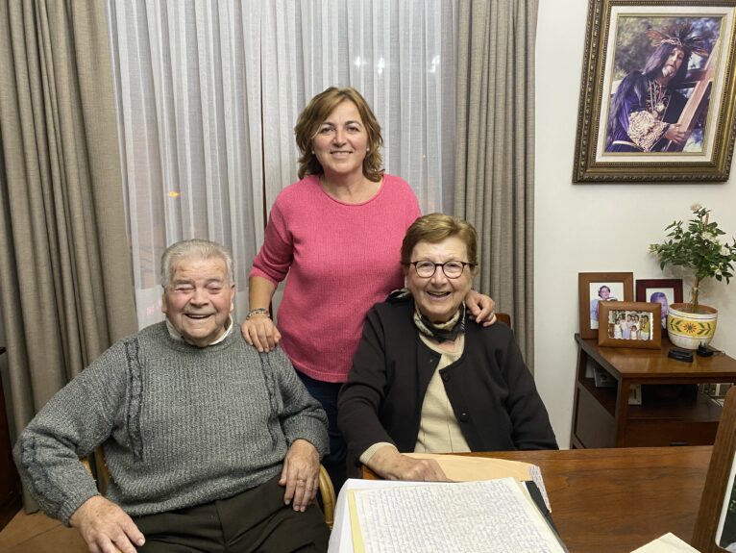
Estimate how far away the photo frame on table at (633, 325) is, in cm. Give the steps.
Edge pixels: (597, 326), (661, 326)
True size ~ 29.0 cm
Size in pixels = 661 - 597 = 64 px
Focal length ~ 530 px
Depth = focal length * true size / size in pixels = 530 * 29.0 / 64 = 240.2 cm
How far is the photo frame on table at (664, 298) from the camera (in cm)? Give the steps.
Edge pixels: (664, 278), (665, 334)
True size ~ 26.8 cm
Size in pixels = sqrt((665 - 664)**2 + (334 - 278)**2) = 56 px
Depth = focal length * true size / size in pixels = 530 * 26.8 / 56 = 253.6 cm
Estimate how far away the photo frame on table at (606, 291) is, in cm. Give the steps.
Edge pixels: (593, 272), (593, 339)
True size ~ 31.9 cm
Size in pixels = 339 - 272 = 67 px
Depth = focal length * true size / size in pixels = 530 * 31.9 / 67 = 252.3 cm
